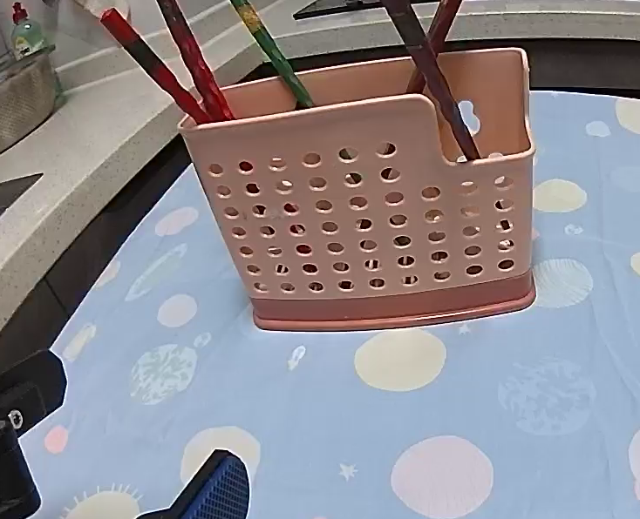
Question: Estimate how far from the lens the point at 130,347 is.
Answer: approx. 37.5 cm

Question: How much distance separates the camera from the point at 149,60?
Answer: approx. 24.2 cm

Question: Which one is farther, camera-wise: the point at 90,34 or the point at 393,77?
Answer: the point at 90,34

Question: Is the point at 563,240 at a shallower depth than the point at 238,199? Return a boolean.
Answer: false

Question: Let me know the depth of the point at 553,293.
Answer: approx. 31.1 cm

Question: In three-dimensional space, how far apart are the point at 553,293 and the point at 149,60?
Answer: approx. 26.7 cm

